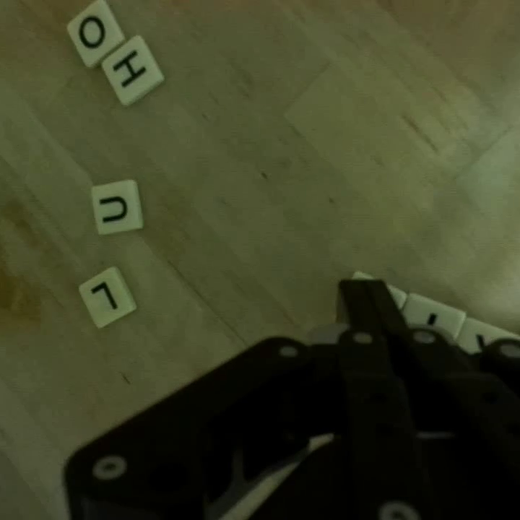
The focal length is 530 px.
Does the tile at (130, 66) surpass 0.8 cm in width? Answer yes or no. Yes
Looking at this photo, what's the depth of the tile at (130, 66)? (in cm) 19.6 cm
